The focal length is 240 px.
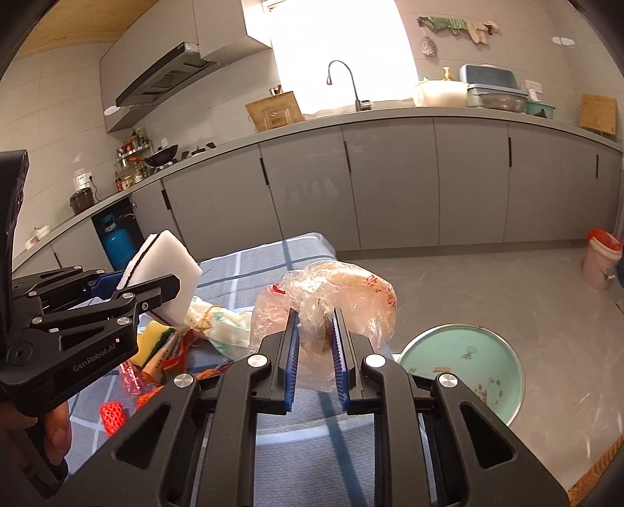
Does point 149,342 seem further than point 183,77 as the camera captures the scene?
No

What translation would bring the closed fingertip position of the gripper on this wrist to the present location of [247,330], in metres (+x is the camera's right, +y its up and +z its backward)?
(-0.069, -0.041, -0.108)

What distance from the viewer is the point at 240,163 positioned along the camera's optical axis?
1181 mm

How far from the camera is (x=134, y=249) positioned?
5.370ft

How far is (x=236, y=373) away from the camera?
0.220ft

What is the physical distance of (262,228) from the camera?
53.50 inches

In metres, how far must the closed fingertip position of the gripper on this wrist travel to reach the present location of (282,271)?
0.305

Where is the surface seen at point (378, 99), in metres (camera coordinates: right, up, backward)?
(0.431, 1.024, -1.289)

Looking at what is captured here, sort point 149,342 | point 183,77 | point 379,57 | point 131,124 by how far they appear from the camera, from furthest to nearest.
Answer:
point 131,124
point 183,77
point 379,57
point 149,342

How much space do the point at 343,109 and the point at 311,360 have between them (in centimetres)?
164.4

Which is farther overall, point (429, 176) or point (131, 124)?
point (131, 124)

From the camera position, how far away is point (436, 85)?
0.764 meters

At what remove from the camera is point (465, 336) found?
1.114 feet

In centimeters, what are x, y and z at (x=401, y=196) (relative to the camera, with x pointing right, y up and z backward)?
(42.6, 28.7, -106.9)

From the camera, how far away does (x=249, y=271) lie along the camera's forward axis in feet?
1.481

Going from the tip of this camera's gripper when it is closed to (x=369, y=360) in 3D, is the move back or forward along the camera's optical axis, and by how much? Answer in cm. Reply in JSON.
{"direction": "back", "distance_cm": 5.6}

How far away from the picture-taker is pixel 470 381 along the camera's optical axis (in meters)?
0.354

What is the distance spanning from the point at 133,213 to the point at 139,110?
1011 mm

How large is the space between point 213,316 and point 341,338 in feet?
0.665

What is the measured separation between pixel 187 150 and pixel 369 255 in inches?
70.41

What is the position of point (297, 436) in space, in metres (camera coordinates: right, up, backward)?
(-0.013, -0.158, -0.169)

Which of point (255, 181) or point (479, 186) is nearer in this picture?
point (479, 186)

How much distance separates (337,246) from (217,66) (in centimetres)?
167.5

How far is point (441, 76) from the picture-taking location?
42.02 inches

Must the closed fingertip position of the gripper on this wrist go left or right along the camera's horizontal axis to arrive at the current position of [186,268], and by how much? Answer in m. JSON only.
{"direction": "left", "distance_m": 0.100}

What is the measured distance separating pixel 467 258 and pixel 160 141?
2675mm

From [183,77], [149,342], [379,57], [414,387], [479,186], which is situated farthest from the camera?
[183,77]
